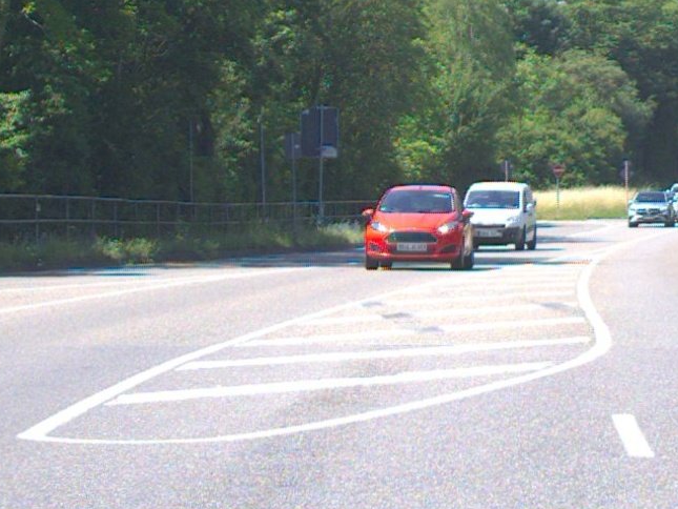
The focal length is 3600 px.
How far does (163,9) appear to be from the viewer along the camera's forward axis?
76.9 metres

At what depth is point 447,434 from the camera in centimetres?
1936

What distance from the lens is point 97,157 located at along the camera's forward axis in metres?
78.0

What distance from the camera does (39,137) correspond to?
7408 cm

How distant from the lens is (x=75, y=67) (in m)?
75.7

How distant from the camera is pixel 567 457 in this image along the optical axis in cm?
1794

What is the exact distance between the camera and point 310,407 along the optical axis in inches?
848
